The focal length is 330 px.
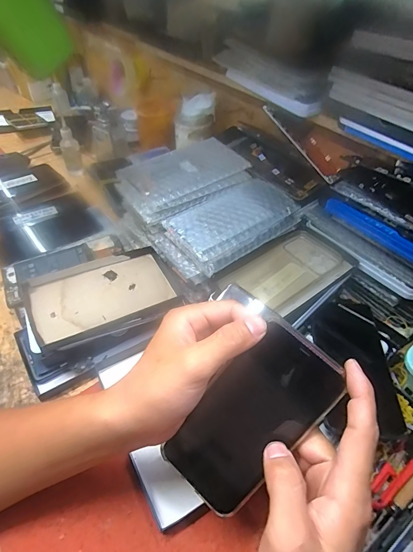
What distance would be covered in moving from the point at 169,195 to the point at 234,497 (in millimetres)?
323

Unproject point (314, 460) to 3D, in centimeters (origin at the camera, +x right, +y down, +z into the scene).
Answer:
(7.8, 13.2, 24.0)

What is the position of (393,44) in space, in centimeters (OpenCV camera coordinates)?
(17.7, -21.9, 31.5)

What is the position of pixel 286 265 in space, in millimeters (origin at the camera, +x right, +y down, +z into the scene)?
(104, -14, 436)

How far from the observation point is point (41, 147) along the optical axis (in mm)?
743

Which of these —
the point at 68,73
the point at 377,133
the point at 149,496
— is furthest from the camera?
the point at 68,73

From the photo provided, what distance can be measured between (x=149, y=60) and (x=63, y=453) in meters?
0.699

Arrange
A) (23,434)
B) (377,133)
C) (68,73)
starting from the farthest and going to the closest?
(68,73) → (377,133) → (23,434)

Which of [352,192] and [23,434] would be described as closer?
[23,434]

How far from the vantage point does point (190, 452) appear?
10.50 inches

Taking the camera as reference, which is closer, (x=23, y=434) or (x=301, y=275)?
(x=23, y=434)

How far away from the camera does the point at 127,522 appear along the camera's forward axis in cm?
28.9

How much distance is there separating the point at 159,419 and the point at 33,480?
118mm

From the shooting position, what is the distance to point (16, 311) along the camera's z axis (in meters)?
0.420

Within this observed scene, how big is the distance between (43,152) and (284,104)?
54.3 cm

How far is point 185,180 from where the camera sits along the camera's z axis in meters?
0.439

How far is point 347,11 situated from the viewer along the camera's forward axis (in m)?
0.412

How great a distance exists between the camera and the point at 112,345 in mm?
393

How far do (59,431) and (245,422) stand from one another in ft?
0.448

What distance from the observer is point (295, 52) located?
450 mm

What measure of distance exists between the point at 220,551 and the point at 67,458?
15.3 centimetres

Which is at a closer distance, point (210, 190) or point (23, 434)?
point (23, 434)

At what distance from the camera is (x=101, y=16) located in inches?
29.92
